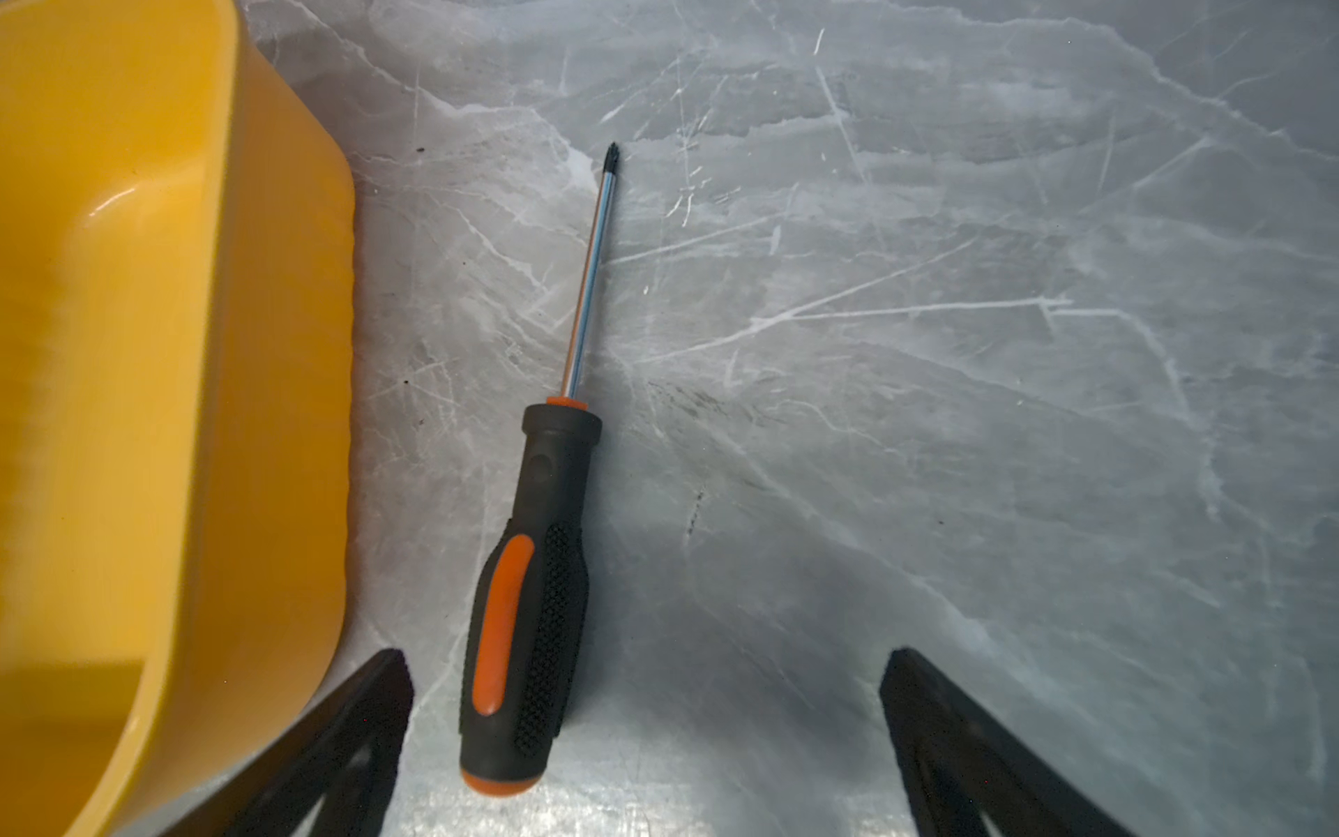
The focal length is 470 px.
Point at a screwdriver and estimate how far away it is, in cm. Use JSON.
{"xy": [532, 588], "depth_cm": 12.5}
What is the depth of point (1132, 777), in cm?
12.0
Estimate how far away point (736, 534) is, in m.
0.148
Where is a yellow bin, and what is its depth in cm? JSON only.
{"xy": [178, 187], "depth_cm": 21.2}
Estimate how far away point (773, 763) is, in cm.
13.3
